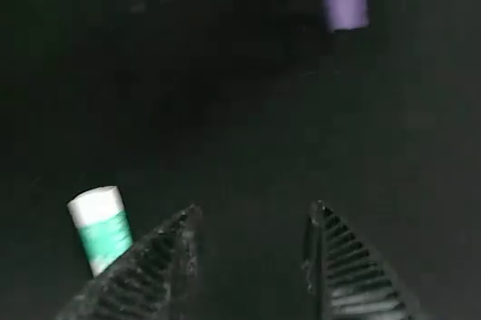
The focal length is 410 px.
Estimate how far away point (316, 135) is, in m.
0.255
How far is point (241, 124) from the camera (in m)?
0.238
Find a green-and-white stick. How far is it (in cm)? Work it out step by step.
Position in the image: (99, 229)
Endpoints: (80, 237), (126, 220)
Size in the image = sqrt((126 - 80)^2 + (237 - 220)^2) = 49 px
Physical size ≈ 2.4 cm
Distance = focal length * physical size / size in the image = 410 * 2.4 / 49 = 20.1 cm
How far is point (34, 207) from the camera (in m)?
0.204
